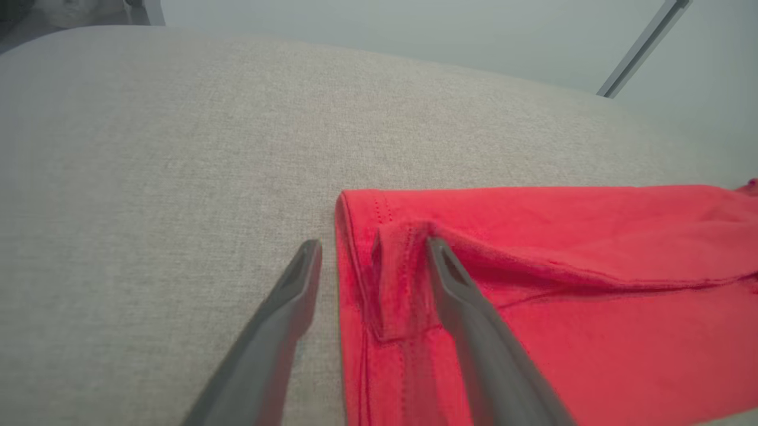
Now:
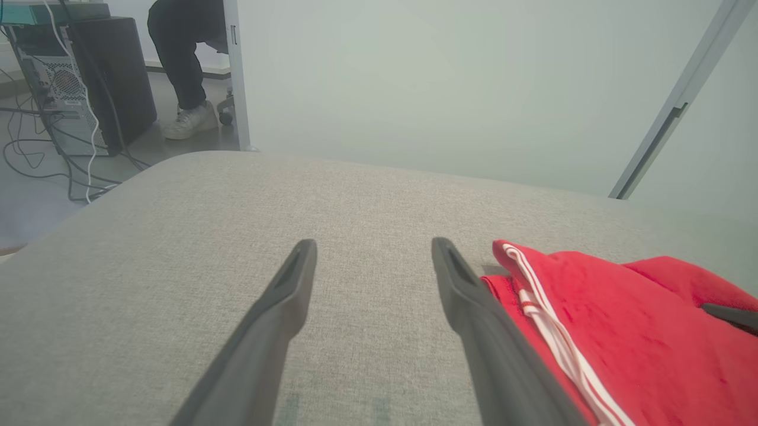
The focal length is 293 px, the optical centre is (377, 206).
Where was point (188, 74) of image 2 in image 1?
out of view
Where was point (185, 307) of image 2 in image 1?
[56, 283]
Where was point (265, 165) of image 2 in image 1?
[181, 43]
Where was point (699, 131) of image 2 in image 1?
[696, 28]
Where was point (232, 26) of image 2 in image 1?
out of view
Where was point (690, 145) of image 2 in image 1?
[683, 44]
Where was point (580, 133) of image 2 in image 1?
[578, 21]
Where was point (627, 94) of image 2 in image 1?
out of view
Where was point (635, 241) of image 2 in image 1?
[658, 148]
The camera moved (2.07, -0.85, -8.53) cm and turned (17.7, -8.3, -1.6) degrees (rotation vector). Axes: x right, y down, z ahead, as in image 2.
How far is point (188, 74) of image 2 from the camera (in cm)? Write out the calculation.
In image 1: out of view, so can't triangulate
Depth by eye ≈ 125.6 cm
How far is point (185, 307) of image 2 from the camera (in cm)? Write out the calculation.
In image 1: (56, 283)
Lens distortion: too large to triangulate
Depth by eye ≈ 19.2 cm
